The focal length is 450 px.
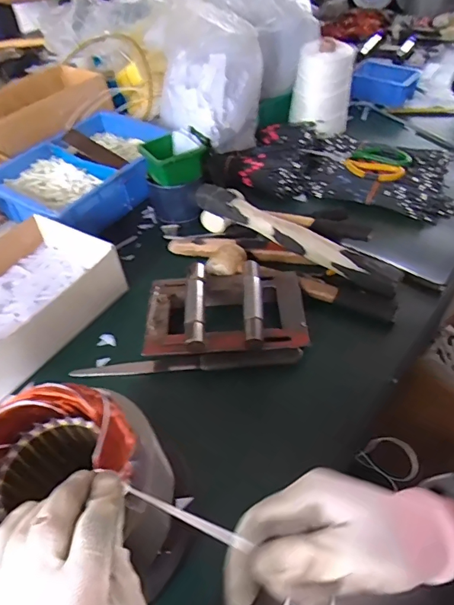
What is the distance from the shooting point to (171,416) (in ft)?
2.092

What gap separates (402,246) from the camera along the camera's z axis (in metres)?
0.664

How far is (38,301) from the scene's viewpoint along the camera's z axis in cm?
59.2

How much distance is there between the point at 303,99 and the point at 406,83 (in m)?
0.317

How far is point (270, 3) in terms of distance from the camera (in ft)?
2.786

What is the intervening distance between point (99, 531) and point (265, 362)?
315 mm

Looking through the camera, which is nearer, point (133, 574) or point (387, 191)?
point (133, 574)

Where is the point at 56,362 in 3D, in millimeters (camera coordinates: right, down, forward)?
(-219, 78, 576)

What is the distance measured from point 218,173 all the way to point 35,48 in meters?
1.237

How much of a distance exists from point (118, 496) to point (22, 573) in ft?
0.205

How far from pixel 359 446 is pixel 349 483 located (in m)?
0.400

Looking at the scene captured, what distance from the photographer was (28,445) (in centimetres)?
36.2

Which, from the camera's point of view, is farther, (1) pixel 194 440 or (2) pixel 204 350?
(1) pixel 194 440

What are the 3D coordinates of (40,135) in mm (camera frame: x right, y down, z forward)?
(-355, -316, 861)

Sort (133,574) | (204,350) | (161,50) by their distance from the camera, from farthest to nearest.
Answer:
1. (161,50)
2. (204,350)
3. (133,574)

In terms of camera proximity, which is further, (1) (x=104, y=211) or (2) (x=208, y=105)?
(2) (x=208, y=105)

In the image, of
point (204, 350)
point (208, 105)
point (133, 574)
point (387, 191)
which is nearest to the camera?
point (133, 574)

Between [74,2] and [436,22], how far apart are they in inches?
43.51

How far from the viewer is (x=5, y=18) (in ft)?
7.460

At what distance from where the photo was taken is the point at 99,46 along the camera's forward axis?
1012mm

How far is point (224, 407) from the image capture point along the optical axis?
0.655m

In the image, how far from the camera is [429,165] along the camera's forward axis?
0.788 m

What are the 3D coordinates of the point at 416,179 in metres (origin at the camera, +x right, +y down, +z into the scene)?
(0.318, -0.206, 0.760)
